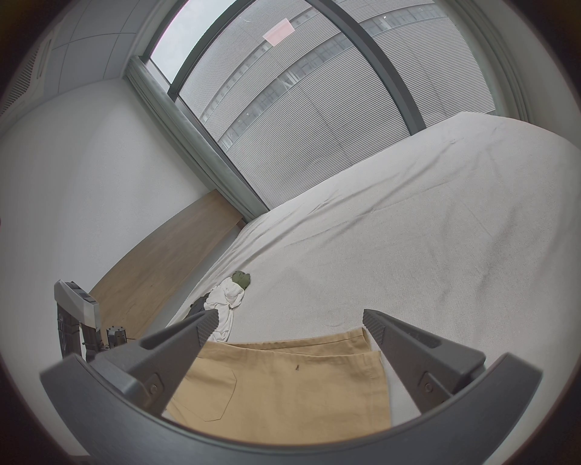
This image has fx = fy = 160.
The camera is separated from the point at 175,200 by 1119 millimetres.
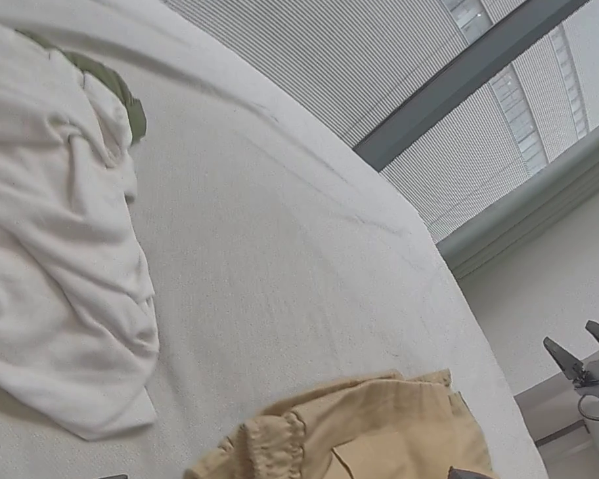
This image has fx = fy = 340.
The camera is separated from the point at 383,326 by 442 millimetres.
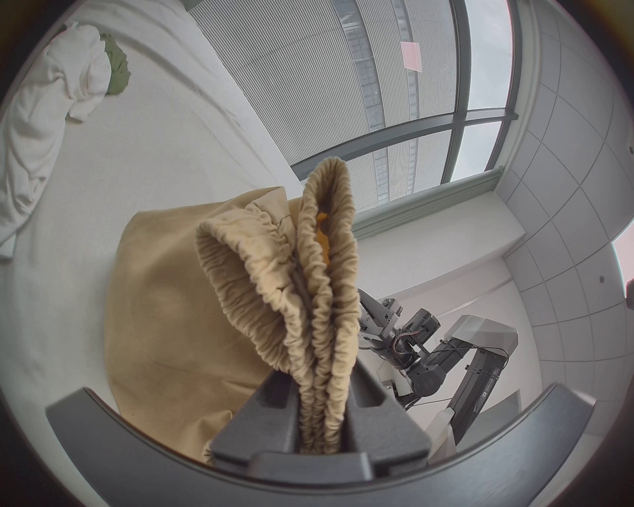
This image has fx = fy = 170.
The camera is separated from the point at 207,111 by 313 millimetres.
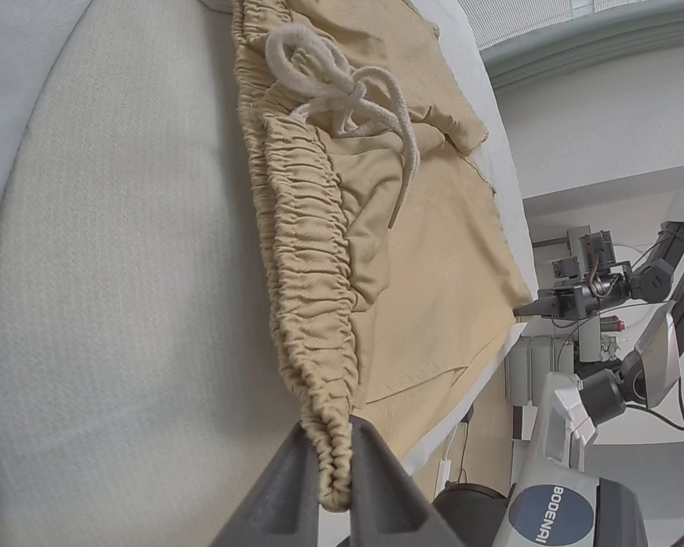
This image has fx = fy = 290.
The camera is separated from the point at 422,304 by 215 millimetres.
